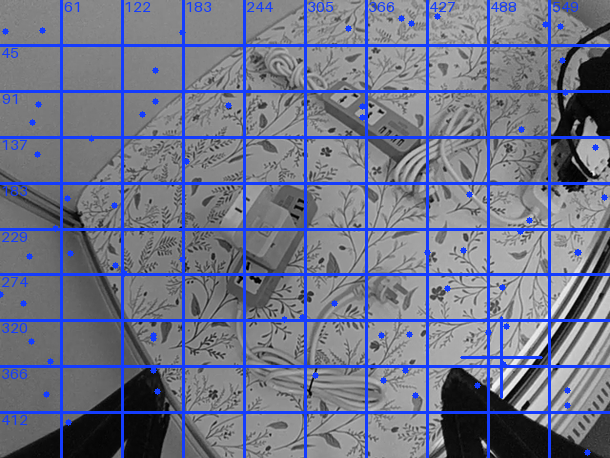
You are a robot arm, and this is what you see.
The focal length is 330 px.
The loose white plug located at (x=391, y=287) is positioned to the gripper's right.
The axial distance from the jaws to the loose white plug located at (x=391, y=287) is 23.5 centimeters.
